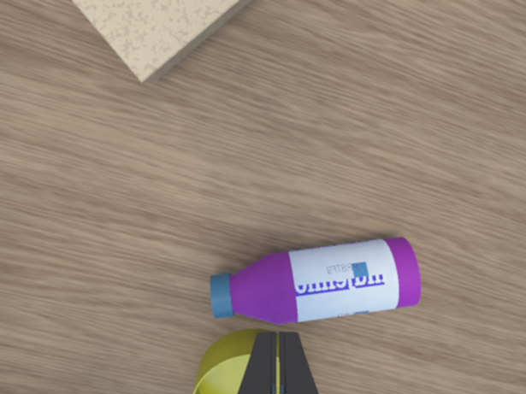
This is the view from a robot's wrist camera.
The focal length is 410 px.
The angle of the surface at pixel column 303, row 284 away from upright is 60 deg.
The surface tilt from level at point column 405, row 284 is 9 deg.
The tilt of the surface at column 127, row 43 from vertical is 90 deg.
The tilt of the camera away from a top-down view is 17 deg.
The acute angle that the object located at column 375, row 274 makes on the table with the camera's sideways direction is 7 deg.
